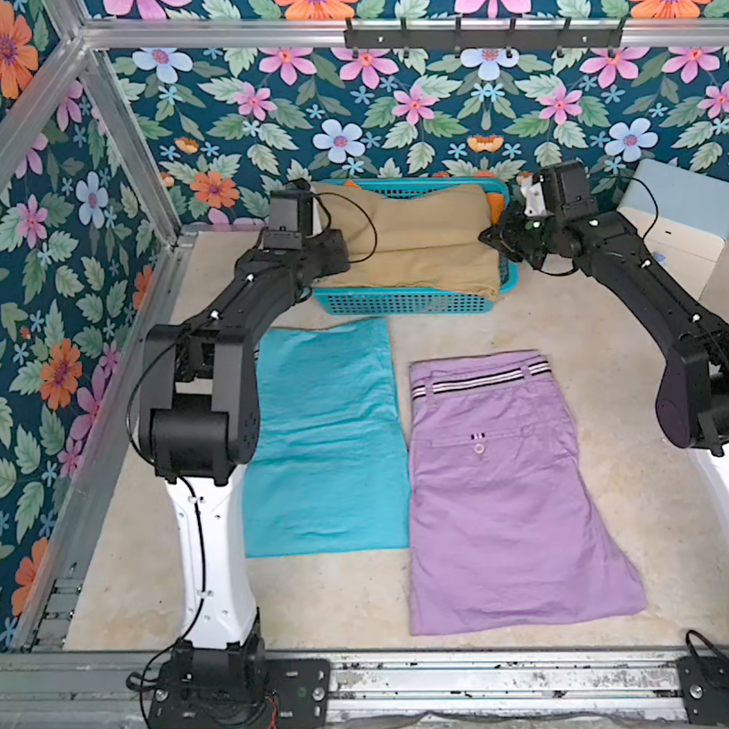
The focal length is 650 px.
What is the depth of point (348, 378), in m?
0.996
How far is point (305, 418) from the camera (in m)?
0.963
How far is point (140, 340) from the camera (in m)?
1.118
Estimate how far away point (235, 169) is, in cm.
116.8
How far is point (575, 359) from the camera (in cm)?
104.7
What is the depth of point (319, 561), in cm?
85.2
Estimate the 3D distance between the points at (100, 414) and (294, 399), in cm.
33.2
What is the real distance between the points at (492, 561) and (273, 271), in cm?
45.7
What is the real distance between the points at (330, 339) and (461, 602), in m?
0.445
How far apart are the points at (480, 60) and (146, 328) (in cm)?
72.5
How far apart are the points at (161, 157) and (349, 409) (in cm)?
56.8
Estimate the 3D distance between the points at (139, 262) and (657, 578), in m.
0.981
